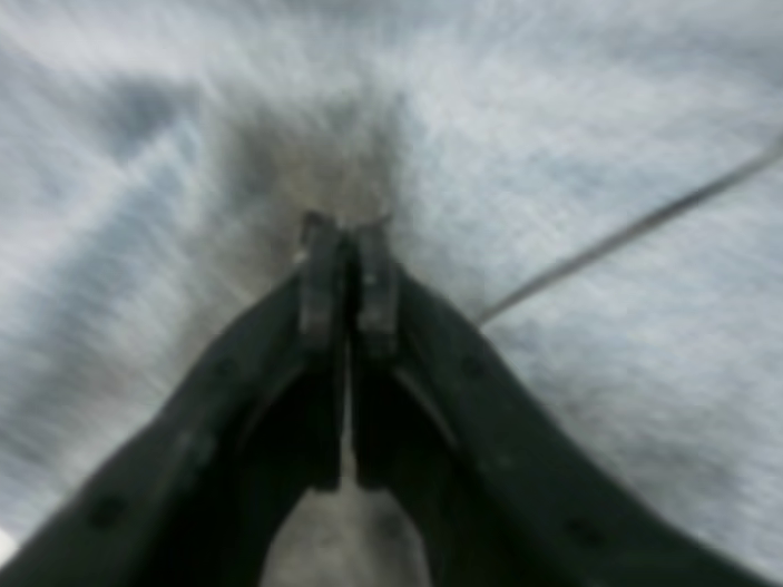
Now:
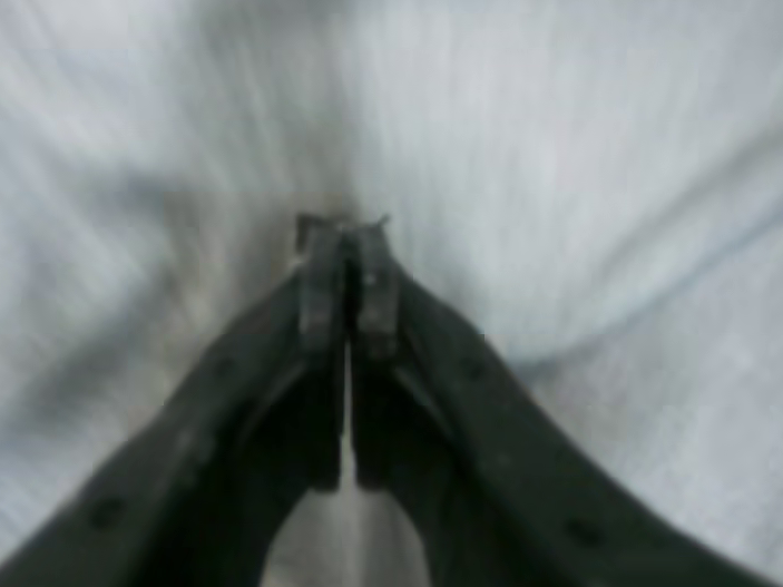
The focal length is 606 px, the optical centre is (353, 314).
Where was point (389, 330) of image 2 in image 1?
on the gripper
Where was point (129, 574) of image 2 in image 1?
on the gripper
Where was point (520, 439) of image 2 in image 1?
on the gripper
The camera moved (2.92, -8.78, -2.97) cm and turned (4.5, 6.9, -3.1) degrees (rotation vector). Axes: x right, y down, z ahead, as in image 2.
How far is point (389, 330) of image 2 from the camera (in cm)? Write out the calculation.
In image 1: it moves with the camera, so can't triangulate
Estimated depth ~ 8.8 cm
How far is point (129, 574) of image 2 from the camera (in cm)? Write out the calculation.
In image 1: it moves with the camera, so can't triangulate
Estimated depth ~ 5.6 cm
